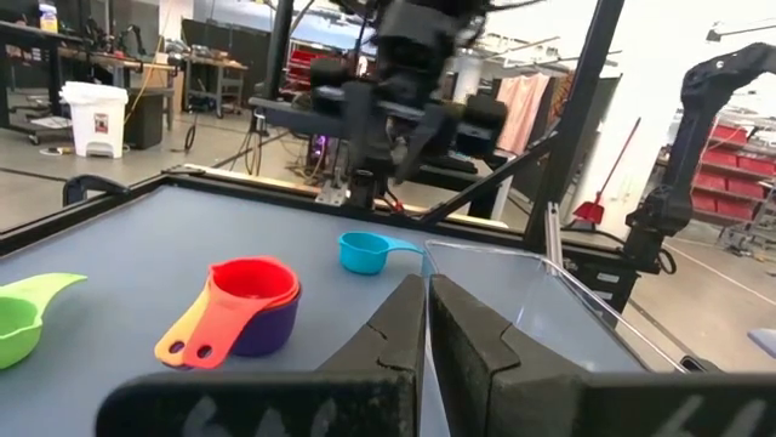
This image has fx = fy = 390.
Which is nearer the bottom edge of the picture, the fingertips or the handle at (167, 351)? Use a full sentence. The handle at (167, 351) is nearer the bottom of the picture than the fingertips.
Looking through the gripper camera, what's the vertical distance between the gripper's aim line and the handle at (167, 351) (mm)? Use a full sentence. Viewed through the wrist-mounted camera, the handle at (167, 351) is displaced vertically from the gripper's boresight by 123 mm down.
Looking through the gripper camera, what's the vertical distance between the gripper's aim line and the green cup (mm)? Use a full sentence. Viewed through the wrist-mounted camera, the green cup is displaced vertically from the gripper's boresight by 109 mm down.
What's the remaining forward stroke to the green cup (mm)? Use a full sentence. The forward distance from the fingertips along the gripper's pointing direction to the green cup is 180 mm.
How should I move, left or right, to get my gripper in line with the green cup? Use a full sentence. The green cup is positioned to the gripper's left.
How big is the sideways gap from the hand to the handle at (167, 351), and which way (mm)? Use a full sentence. In the left-right direction, the handle at (167, 351) is displaced from the claw by 167 mm left.
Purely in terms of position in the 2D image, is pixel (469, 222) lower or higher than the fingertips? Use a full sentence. In the 2D image, pixel (469, 222) appears higher than the fingertips.
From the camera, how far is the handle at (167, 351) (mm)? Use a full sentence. Measured from the camera, the handle at (167, 351) is 273 mm away.
